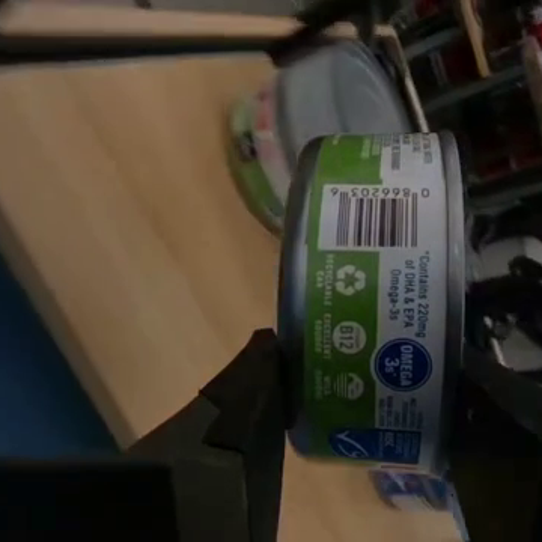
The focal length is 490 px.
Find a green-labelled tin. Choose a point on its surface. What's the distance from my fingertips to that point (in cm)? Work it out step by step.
Where the fingertips would meet: pixel (369, 360), depth ≈ 11.0 cm
Green-labelled tin: pixel (369, 303), depth ≈ 8.9 cm
Ahead = object depth - fingertip depth = 8.9 - 11.0 = -2.1 cm
Right of the fingertips ≈ -0.2 cm
Down from the fingertips ≈ -1.4 cm
Total distance = √(ahead² + right² + down²) = √((-2.1)² + (-0.2)² + (-1.4)²) = 2.5 cm
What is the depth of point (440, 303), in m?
0.088
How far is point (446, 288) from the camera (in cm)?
8.8
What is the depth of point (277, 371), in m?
0.086
